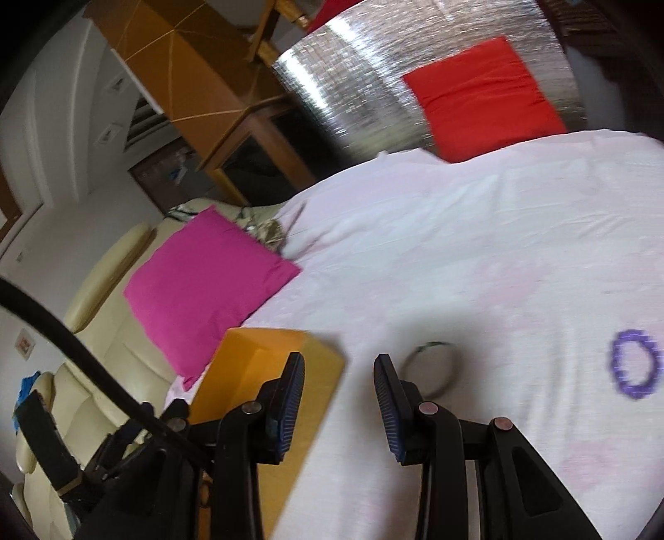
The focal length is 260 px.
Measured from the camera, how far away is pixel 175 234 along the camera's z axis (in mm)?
595

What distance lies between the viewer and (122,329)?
55.5cm

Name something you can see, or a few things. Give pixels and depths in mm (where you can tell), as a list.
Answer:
- purple bracelet (634, 370)
- box (266, 366): 356 mm
- bangle (432, 368)

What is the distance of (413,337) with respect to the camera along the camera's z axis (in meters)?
0.251

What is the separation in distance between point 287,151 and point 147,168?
4323 millimetres

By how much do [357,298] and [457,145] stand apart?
53.5cm

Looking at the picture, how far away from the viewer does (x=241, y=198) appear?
1031 mm

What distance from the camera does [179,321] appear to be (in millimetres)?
489

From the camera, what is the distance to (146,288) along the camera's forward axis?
0.517m

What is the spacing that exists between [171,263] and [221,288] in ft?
0.575

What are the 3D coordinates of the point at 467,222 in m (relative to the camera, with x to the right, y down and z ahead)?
(0.185, -0.098, 0.316)

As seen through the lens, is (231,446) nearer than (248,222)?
Yes

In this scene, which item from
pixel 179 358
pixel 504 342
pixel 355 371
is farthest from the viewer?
pixel 179 358

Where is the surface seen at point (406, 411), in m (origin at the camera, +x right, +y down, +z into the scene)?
(0.024, 0.040, 0.078)

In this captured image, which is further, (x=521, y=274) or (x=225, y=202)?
(x=225, y=202)

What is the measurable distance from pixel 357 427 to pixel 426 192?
0.442 meters

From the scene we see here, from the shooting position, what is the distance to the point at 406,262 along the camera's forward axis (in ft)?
1.114

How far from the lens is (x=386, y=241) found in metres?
0.422
